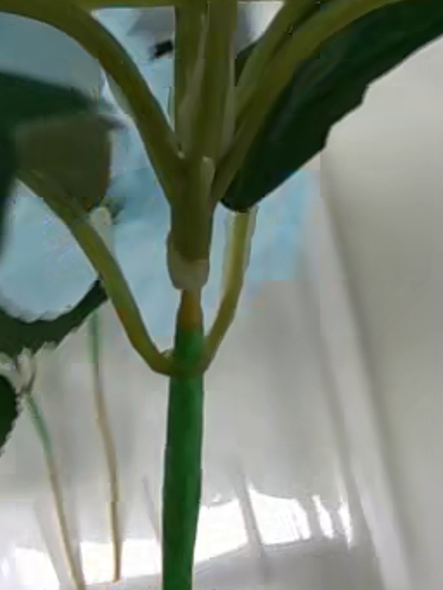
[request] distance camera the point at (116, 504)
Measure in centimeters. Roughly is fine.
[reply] Roughly 36 centimeters.
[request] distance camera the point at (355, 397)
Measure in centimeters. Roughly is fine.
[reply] Roughly 35 centimeters.
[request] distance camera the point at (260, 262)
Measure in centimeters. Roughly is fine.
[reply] Roughly 34 centimeters.
